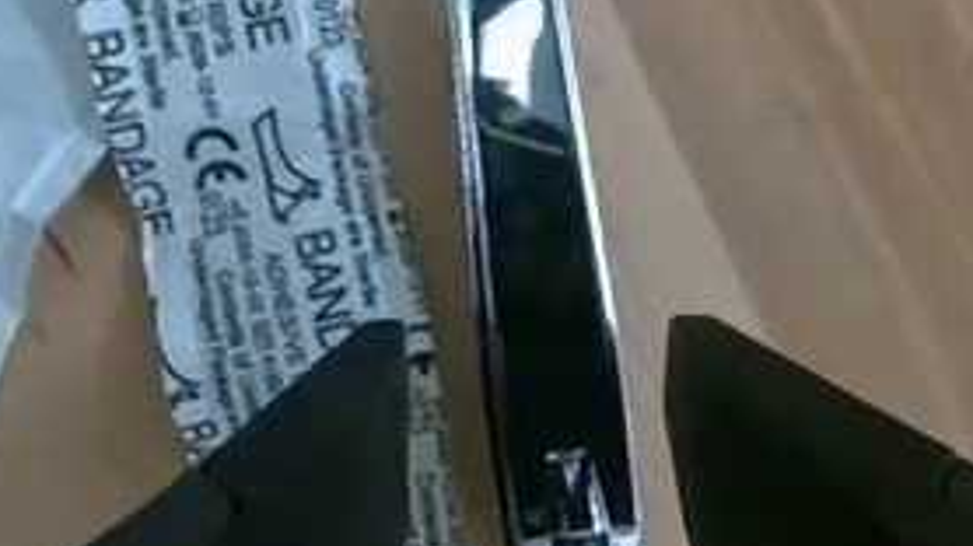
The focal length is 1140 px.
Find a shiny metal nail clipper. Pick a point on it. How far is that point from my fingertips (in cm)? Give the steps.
Where the fingertips would meet: at (555, 357), depth: about 10.9 cm
Shiny metal nail clipper: at (519, 127), depth: about 11.8 cm
Forward = object depth - fingertip depth = 11.8 - 10.9 = 0.9 cm
Right of the fingertips: about -0.3 cm
Down from the fingertips: about -2.2 cm
Distance = sqrt(forward^2 + right^2 + down^2) = sqrt(0.9^2 + (-0.3)^2 + (-2.2)^2) = 2.4 cm
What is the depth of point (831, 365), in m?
0.13
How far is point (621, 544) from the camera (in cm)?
11.7
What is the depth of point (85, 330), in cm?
12.2
